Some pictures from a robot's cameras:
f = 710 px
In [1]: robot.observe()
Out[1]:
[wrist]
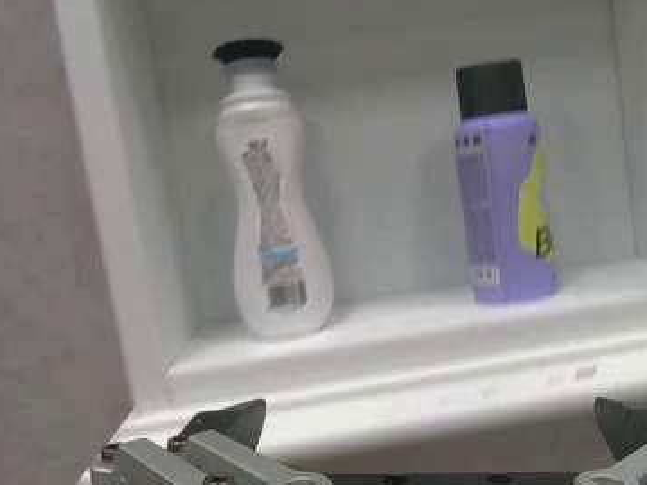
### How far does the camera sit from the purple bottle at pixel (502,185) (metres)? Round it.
0.34 metres.

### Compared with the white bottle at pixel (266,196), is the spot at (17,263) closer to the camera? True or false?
False.

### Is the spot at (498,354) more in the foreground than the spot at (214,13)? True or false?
True.

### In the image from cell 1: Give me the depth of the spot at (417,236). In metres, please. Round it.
0.41 metres.

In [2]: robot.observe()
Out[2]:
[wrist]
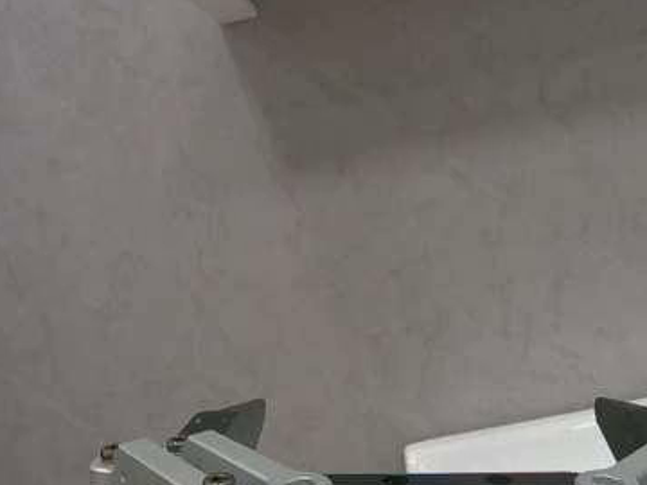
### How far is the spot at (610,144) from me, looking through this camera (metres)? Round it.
0.54 metres.

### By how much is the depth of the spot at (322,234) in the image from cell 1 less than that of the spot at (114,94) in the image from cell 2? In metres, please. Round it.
0.16 metres.

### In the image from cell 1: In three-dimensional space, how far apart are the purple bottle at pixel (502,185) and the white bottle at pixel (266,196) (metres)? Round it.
0.11 metres.

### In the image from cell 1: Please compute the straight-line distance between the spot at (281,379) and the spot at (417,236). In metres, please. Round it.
0.13 metres.

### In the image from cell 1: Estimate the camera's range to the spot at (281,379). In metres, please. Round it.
0.32 metres.

